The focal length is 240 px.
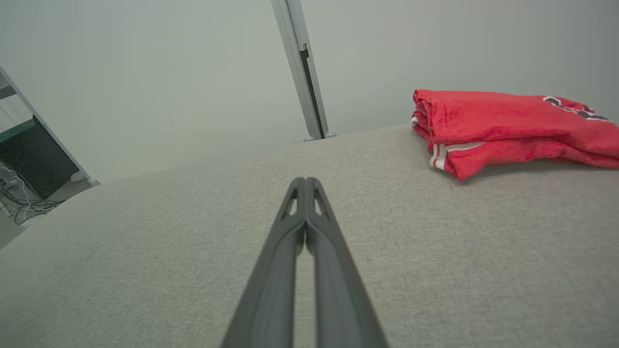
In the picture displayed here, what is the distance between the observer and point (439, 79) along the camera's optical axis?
0.623 meters

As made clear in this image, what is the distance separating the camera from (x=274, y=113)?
0.737 m

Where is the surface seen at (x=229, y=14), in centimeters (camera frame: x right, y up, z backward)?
(-20.2, 40.0, -60.1)

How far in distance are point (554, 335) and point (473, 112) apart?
220 millimetres

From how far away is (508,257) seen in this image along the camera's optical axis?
0.585 ft

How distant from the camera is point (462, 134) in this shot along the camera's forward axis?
0.815 ft

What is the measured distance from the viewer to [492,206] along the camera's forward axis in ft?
0.726

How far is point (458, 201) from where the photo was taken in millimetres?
235

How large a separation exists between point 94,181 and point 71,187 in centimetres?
107.3

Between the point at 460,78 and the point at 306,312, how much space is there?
68.7 cm

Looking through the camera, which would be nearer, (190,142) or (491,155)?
(491,155)

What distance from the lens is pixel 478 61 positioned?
1.923 feet

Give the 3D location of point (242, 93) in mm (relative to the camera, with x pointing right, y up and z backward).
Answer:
(-199, 231, -713)

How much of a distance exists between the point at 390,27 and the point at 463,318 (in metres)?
0.621

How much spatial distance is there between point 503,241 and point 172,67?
0.840m

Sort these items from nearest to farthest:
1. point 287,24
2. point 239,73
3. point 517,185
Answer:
point 517,185, point 287,24, point 239,73

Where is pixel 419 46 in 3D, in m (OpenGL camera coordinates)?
(0.278, 0.310, -0.587)

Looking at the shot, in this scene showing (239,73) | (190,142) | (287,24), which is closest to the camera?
(287,24)

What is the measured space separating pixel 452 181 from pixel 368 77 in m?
0.469

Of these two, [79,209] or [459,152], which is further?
[79,209]

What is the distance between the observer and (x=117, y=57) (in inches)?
27.46

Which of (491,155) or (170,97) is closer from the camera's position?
(491,155)

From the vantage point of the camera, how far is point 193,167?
498 millimetres
